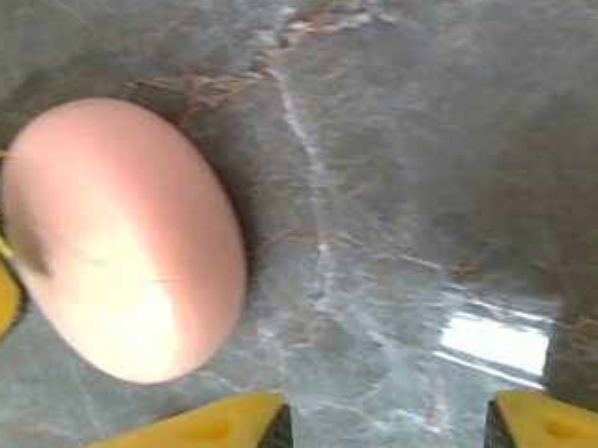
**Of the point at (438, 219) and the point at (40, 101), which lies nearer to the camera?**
The point at (438, 219)

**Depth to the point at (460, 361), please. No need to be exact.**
Approx. 10 centimeters

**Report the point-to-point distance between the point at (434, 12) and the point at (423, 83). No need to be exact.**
Approx. 1 centimeter

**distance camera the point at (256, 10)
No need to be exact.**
Approx. 10 centimeters

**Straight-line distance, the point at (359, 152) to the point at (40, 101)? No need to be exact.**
Approx. 8 centimeters

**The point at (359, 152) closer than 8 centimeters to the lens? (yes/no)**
No

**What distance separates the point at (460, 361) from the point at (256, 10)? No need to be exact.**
Approx. 6 centimeters

